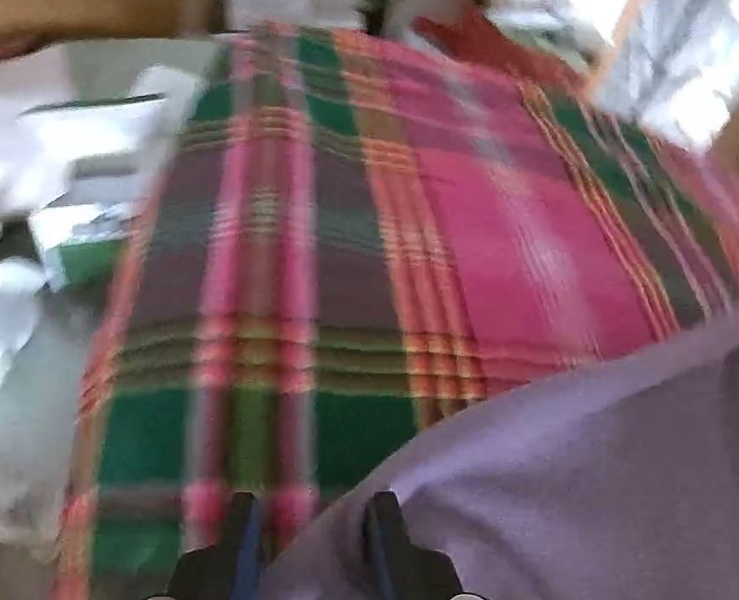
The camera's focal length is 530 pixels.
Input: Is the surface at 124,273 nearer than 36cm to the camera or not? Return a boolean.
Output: true
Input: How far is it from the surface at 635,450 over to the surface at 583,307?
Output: That's roughly 8.2cm.
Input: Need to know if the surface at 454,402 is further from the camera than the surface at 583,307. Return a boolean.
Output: false
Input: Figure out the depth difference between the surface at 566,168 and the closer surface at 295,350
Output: Approximately 14.8cm.
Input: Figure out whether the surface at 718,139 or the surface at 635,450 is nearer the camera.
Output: Going with the surface at 635,450.
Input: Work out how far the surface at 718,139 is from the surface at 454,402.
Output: Just about 214.2cm.
